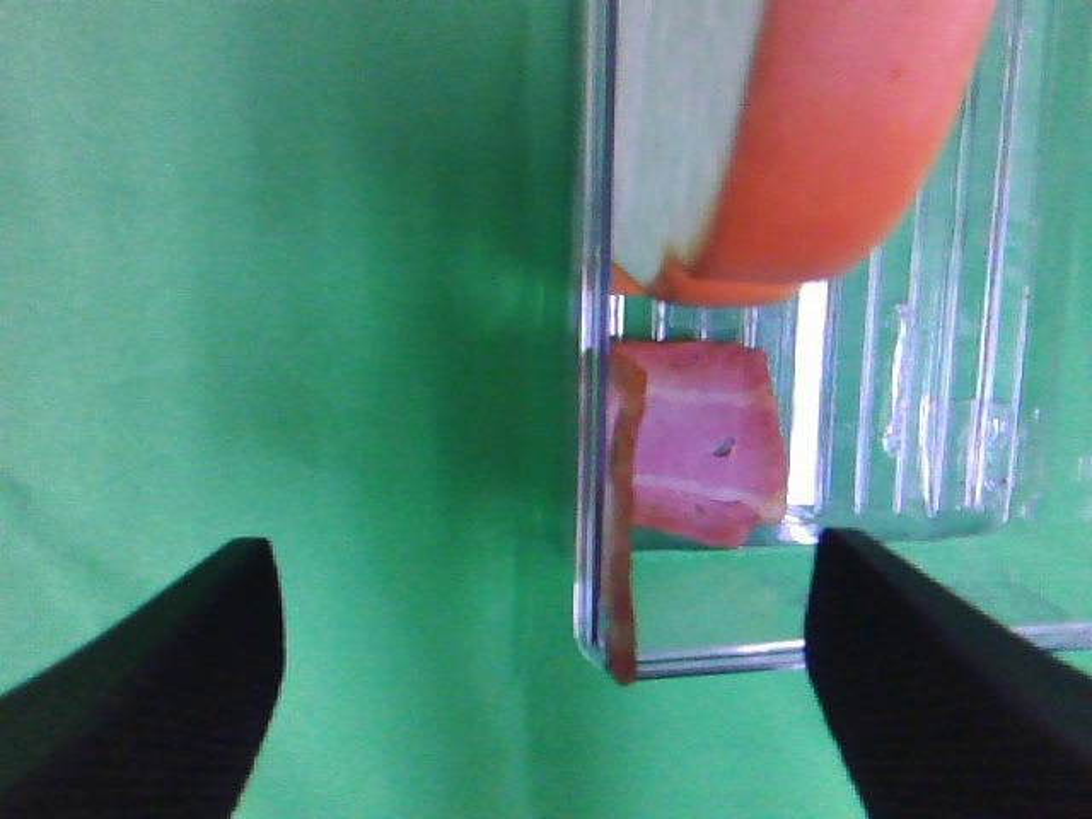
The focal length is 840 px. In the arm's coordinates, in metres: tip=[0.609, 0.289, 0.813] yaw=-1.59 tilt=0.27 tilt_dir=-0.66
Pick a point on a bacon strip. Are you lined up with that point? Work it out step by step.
Bacon strip: at (700, 444)
Going straight down, the gripper lands at: (480, 458)
Gap right in the image ≈ 0.054 m
Gap up in the image ≈ 0.002 m
Image right, in the arm's axes = (cos(yaw), sin(yaw)) = (cos(-1.59), sin(-1.59)) = (-0.019, -1.000)
Image up, in the arm's axes = (-sin(yaw), cos(yaw)) = (1.000, -0.019)
Move = gap right · image right + gap up · image up = 0.054 · (-0.019, -1.000) + 0.002 · (1.000, -0.019) = (0.001, -0.054) m
Goal = tip + move = (0.609, 0.289) + (0.001, -0.054) = (0.610, 0.235) m
Length of the move = √(0.001² + (-0.054)²) = 0.054 m
Lined up (within 0.02 m)? 0.054 ≥ 0.02, so no
